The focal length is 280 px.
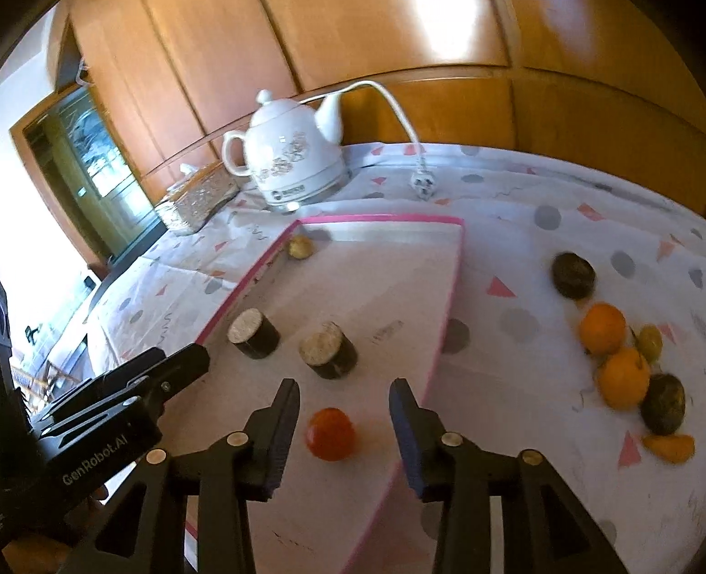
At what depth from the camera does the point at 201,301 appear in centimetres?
31.1

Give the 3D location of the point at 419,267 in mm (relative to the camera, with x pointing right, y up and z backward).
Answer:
(57, 17, -238)

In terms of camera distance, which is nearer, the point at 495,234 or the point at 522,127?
the point at 495,234

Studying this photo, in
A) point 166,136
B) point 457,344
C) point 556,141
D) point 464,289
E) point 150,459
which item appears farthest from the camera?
point 166,136

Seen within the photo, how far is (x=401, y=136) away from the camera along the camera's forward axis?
0.42 m

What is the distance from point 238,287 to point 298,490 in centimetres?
18.3

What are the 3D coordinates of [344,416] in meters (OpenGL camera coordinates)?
(-0.004, -0.072, -0.145)

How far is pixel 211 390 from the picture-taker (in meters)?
0.20

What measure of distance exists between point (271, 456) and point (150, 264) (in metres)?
0.60

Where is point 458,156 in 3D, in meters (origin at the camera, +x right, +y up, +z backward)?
(0.156, 0.194, -0.362)

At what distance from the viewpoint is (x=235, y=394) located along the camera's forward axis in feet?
0.64

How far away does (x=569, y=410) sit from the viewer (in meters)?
0.12

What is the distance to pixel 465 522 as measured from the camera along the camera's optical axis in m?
0.04

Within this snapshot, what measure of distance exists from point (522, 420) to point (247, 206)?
0.53 meters

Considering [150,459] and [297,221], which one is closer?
[150,459]

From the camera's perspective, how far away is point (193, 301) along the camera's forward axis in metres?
0.32

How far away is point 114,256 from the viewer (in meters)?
2.75

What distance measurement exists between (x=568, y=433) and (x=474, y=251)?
176 millimetres

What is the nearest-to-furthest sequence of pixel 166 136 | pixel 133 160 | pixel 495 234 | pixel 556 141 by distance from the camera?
1. pixel 495 234
2. pixel 556 141
3. pixel 166 136
4. pixel 133 160

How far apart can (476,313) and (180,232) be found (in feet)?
1.97

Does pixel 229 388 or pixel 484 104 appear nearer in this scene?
pixel 229 388

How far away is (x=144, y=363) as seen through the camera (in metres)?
0.15

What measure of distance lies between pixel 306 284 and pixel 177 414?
0.17 meters
